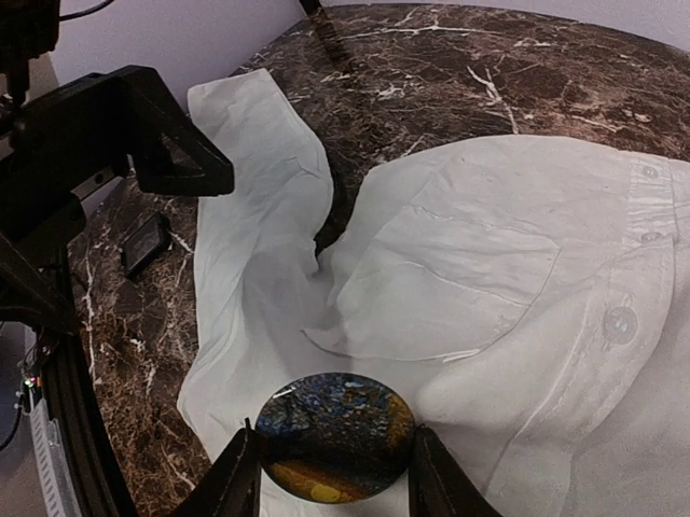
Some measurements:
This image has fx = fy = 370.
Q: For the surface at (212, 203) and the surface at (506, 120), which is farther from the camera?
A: surface at (212, 203)
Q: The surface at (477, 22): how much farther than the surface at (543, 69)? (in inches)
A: 3.7
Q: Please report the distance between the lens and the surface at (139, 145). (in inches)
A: 6.6
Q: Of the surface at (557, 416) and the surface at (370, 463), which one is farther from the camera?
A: surface at (557, 416)
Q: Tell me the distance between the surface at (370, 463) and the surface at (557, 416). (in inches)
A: 4.3
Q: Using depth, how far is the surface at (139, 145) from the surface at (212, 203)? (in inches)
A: 8.3
